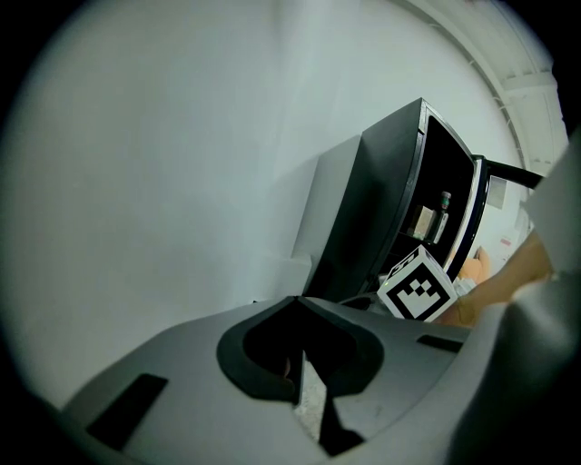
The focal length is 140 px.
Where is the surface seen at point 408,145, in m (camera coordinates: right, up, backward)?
(0.292, 0.217, -0.256)

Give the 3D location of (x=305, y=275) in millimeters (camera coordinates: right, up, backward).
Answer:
(57, -218, -641)

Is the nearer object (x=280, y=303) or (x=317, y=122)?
(x=280, y=303)

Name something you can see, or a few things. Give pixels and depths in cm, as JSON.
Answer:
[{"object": "black fridge", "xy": [372, 210], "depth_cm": 38.7}]

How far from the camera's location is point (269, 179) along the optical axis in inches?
19.56

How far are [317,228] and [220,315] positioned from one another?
2.027ft

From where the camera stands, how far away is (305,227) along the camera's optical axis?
66.1 cm

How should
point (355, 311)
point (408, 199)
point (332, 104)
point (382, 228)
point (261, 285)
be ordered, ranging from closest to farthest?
point (355, 311)
point (408, 199)
point (382, 228)
point (332, 104)
point (261, 285)

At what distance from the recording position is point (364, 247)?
1.288ft

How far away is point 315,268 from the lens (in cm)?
73.8

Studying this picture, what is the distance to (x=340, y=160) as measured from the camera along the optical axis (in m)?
0.564

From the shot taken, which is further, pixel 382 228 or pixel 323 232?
pixel 323 232

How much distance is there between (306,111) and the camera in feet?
1.439

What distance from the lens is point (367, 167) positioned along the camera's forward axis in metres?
0.453

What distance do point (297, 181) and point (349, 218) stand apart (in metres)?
0.255

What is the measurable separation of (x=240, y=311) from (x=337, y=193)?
62.5 cm

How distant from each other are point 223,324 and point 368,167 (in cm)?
57.3

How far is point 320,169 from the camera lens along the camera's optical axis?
0.577 meters
